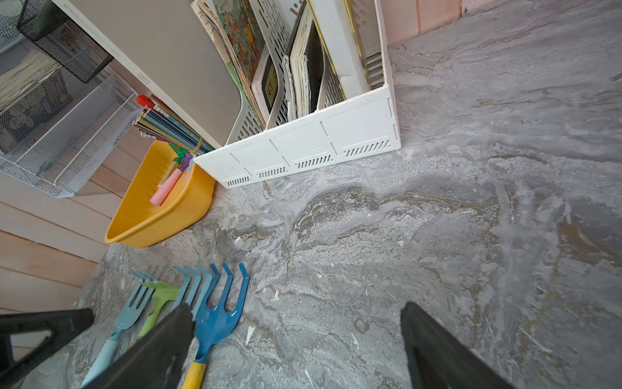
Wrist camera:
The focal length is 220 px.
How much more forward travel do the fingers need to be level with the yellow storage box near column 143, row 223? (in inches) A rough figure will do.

11

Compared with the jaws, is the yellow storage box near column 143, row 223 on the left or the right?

left

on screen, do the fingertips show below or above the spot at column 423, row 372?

above

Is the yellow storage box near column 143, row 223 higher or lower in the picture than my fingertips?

higher

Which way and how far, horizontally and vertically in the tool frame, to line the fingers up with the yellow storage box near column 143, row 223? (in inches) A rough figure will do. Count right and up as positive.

[-11, -5]

